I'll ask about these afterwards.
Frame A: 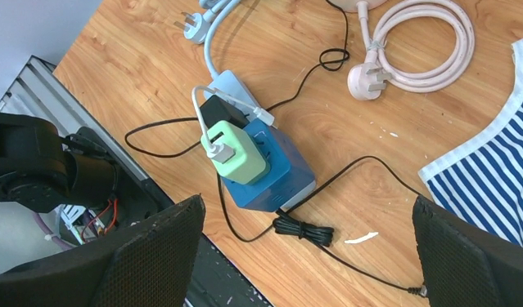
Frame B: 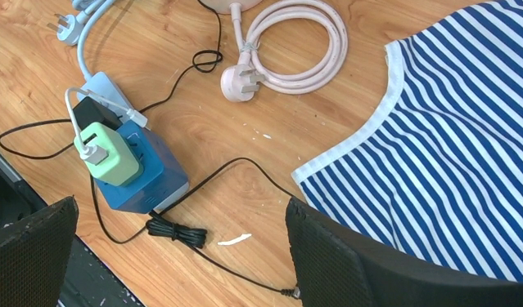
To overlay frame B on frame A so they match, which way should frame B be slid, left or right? Right
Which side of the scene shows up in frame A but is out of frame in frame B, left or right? Left
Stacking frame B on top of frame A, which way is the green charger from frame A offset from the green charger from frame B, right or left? Right
